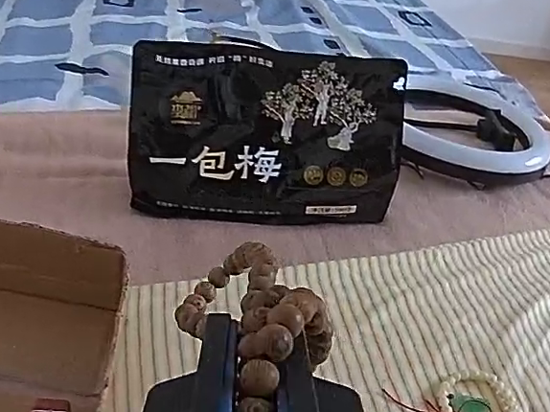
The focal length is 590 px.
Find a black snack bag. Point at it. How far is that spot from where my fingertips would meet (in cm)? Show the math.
Where the fingertips would meet: at (247, 338), depth ≈ 13.1 cm
Black snack bag: at (239, 130), depth ≈ 49.9 cm
Ahead = object depth − fingertip depth = 49.9 − 13.1 = 36.8 cm
Right of the fingertips ≈ -0.8 cm
Down from the fingertips ≈ -8.0 cm
Total distance = √(ahead² + right² + down²) = √(36.8² + (-0.8)² + (-8.0)²) = 37.7 cm
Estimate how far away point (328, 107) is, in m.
0.498
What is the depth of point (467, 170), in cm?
59.7
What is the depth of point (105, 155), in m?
0.583
